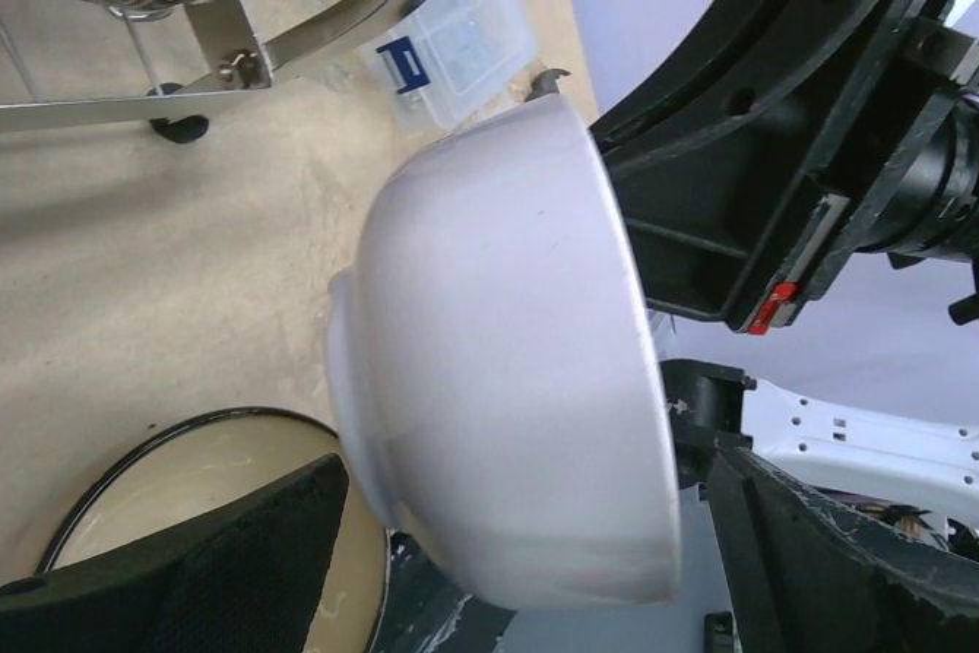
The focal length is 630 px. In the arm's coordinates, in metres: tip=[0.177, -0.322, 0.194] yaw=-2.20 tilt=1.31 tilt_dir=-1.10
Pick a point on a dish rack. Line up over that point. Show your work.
Dish rack: pixel (253, 65)
Spot straight below the gripper: (193, 468)
Offset right in the image: about -0.014 m, after correcting for the viewing angle (in raw pixels, the point is right of the landing spot)
Offset up in the image: about 0.138 m
Image right, in the arm's axes = (cos(yaw), sin(yaw)) = (cos(-2.20), sin(-2.20)) = (-0.589, -0.808)
Image up, in the arm's axes = (-sin(yaw), cos(yaw)) = (0.808, -0.589)
Move = offset right * image right + offset up * image up = -0.014 * (-0.589, -0.808) + 0.138 * (0.808, -0.589) = (0.120, -0.070) m
New position = tip + move = (0.177, -0.322) + (0.120, -0.070) = (0.297, -0.392) m
Distance to move = sqrt(0.120^2 + (-0.070)^2) = 0.139 m
Already lined up (within 0.02 m)? 0.139 >= 0.02, so no
